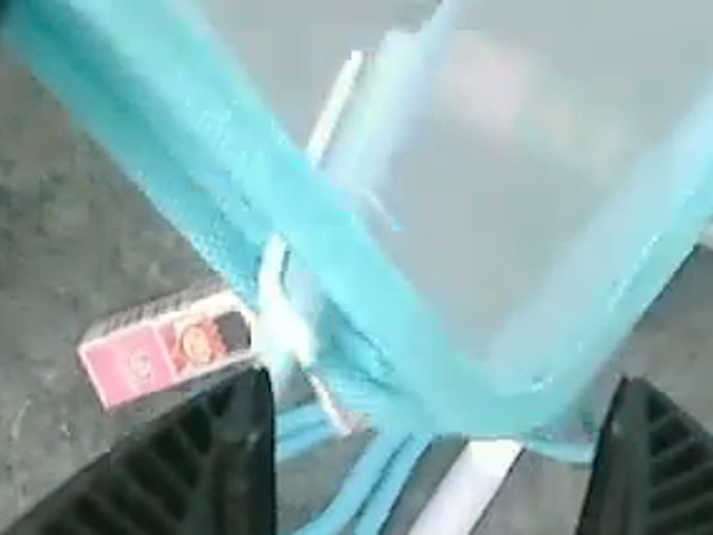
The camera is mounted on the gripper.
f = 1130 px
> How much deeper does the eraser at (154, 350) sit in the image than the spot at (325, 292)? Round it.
About 0.08 meters further away.
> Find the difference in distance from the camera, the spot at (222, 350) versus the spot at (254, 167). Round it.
It's 0.09 meters farther away.
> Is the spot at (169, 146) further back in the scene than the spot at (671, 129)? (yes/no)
no
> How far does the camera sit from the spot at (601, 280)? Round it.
The spot at (601, 280) sits about 0.19 meters away.
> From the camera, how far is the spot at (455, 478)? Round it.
Maybe 0.27 meters.
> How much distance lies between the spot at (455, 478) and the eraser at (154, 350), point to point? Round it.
Somewhere around 0.08 meters.
